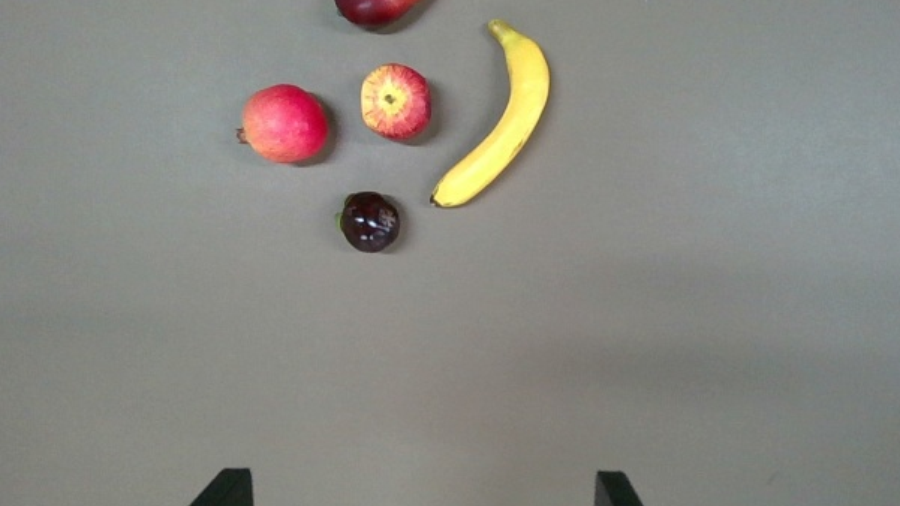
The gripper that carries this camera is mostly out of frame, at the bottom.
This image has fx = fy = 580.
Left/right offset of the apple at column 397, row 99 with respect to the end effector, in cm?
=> 4.8 centimeters to the left
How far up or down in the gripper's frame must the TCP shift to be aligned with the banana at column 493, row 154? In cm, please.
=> 15.0 centimeters up
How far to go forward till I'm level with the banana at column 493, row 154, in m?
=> About 0.419 meters
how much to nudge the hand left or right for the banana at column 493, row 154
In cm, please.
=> 4.2 centimeters to the right
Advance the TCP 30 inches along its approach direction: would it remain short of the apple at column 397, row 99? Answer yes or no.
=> No
